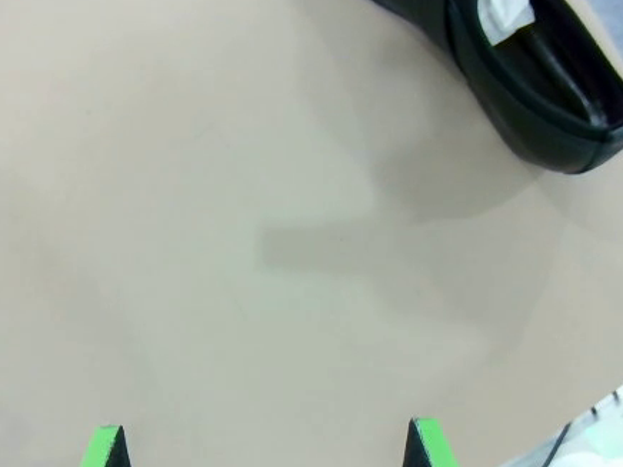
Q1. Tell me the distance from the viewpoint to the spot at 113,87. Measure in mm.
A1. around 321 millimeters

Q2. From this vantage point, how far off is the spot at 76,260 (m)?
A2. around 0.337 meters

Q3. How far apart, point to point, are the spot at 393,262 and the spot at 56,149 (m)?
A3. around 0.241 meters

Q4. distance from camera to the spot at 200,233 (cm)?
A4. around 33.1 centimeters

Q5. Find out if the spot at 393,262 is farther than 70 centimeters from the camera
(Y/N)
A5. N

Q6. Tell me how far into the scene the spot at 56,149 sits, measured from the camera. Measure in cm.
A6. around 32.8 centimeters

